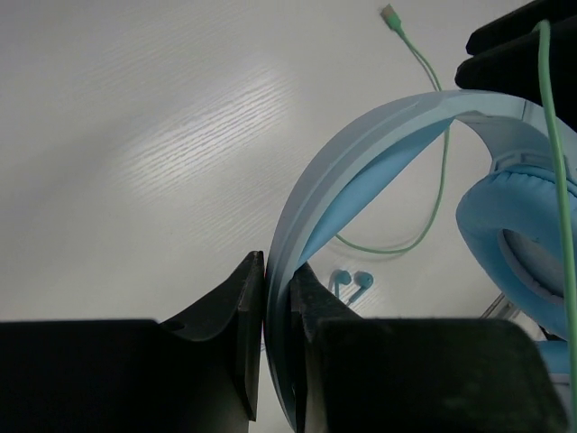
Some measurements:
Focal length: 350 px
Nearer to camera: the point at x=378, y=380, or the point at x=342, y=22? Answer in a sentence.
It looks like the point at x=378, y=380 is nearer.
How much distance separates the camera from the point at x=231, y=93? Give it in cm. Tell me briefly.
Roughly 36.5 cm.
Need to know the nearer one: the point at x=96, y=151 or the point at x=466, y=166. Answer in a sentence.
The nearer one is the point at x=96, y=151.
